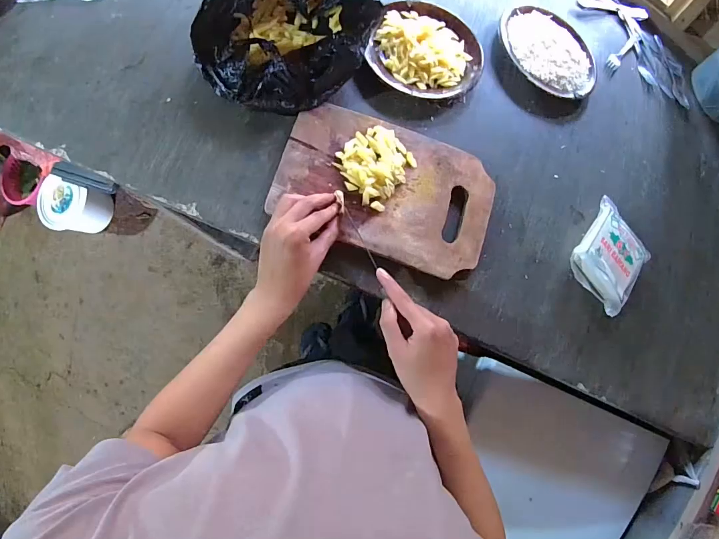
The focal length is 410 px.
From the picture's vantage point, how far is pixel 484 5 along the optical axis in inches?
23.63

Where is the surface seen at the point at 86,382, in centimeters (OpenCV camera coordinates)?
(-109.9, 48.6, 137.3)

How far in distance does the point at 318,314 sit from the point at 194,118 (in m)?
0.948

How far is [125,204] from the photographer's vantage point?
139.7 cm

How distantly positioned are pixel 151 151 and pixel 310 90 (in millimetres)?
250

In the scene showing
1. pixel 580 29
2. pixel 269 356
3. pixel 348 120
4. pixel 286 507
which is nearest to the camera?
pixel 286 507

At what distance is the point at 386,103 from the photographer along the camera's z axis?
22.43 inches

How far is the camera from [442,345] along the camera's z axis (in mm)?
450

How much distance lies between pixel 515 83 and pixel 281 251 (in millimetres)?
453

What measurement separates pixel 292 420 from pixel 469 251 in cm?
31.6

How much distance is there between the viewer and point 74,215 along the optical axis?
1.209 metres

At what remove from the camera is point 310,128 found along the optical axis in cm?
54.2

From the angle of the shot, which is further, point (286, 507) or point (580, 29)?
point (580, 29)

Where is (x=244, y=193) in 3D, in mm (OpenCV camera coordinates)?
(-156, -105, 543)

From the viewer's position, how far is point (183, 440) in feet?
1.395

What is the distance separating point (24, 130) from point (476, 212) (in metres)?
0.766

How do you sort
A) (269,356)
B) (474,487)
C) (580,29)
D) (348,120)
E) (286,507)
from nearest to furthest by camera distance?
1. (286,507)
2. (474,487)
3. (348,120)
4. (580,29)
5. (269,356)

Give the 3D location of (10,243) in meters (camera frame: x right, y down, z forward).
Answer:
(-1.542, -0.112, 1.344)

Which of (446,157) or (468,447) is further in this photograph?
(446,157)

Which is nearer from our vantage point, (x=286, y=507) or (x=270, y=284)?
(x=286, y=507)

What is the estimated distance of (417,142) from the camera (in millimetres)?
552

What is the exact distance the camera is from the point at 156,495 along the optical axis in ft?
0.760

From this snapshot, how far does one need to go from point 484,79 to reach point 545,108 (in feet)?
0.362
